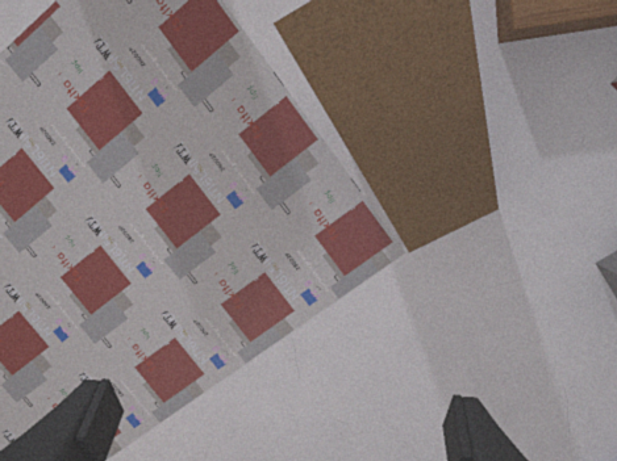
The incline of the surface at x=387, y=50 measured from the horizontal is 53°.
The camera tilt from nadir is 12°.
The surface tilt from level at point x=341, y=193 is 0°.
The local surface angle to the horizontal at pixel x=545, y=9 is 0°.
